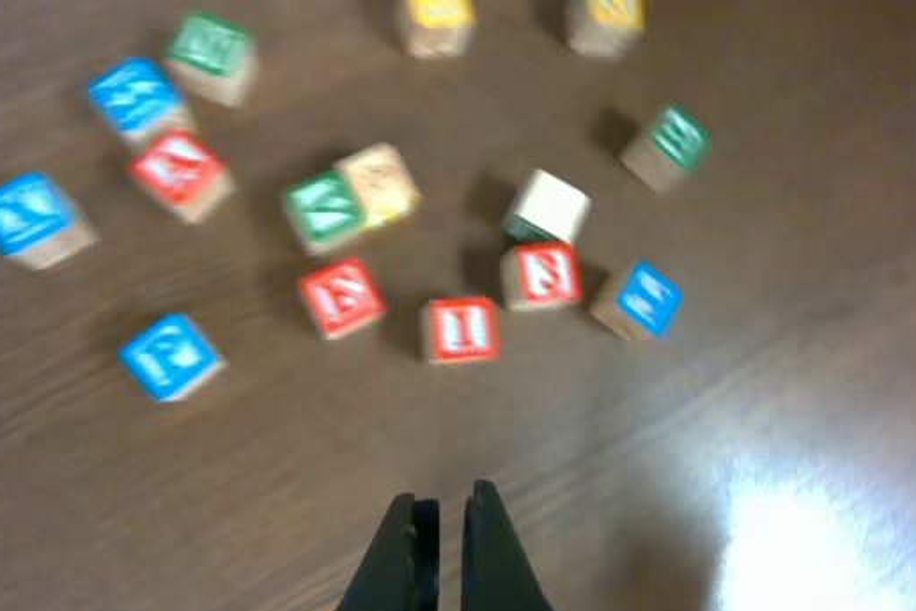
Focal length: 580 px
**distance the blue-printed cube at (135,96) and the red-printed block at (344,301)
Roughly is fine.**
Approximately 143 mm

**What's the red-printed block at (344,301)'s width? Roughly is fine.**
Approximately 35 mm

**I want to know how far the red-printed block at (344,301) is from the camera. Roughly is fine.**
Approximately 284 mm

